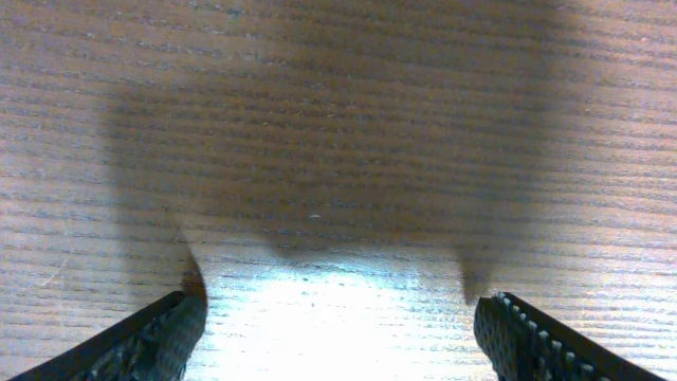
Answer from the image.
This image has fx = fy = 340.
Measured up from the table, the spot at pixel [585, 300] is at 0.0 cm.
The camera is 8.7 cm above the table.
